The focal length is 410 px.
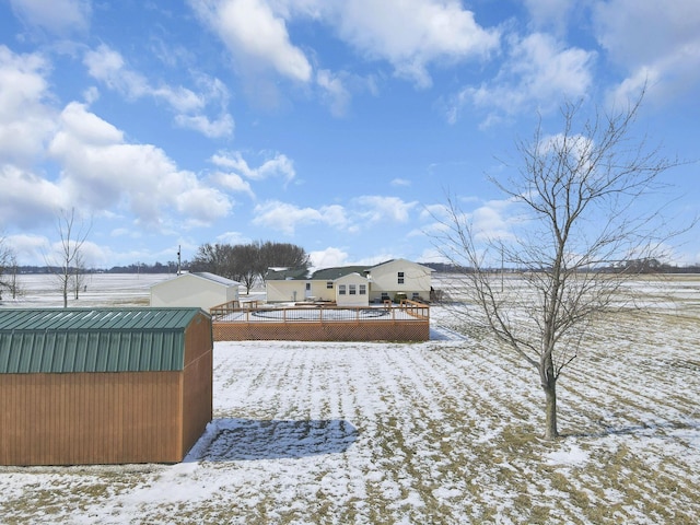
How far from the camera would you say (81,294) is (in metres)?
56.8

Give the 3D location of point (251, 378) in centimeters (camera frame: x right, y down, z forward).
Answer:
(-310, 365, 1279)

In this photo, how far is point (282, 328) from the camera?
1962 cm

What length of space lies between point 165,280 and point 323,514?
26907 millimetres

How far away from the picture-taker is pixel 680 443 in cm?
748

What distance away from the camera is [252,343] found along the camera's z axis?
18.8 metres

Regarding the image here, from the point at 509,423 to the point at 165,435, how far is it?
22.4 feet

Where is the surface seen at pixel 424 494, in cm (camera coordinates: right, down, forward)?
(108, 335, 589)

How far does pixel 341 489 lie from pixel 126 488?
3.26 meters

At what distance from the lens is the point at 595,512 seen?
17.6ft

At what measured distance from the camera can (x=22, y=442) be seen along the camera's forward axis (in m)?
6.89

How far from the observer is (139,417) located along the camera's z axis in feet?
23.0

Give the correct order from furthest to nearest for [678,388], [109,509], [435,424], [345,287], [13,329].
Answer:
[345,287] > [678,388] > [435,424] > [13,329] > [109,509]

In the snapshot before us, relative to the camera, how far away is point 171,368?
702 centimetres

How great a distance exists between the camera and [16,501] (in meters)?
5.75

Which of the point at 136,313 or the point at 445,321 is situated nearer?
the point at 136,313

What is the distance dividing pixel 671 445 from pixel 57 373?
10.9 meters

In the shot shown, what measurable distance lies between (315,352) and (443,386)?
22.0 feet

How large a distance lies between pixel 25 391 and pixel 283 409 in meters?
5.09

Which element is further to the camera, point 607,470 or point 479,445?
point 479,445

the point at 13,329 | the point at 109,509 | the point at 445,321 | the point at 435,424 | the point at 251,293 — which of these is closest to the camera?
the point at 109,509

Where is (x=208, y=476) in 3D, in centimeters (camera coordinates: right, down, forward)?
(-227, 343, 654)

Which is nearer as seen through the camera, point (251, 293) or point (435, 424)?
point (435, 424)
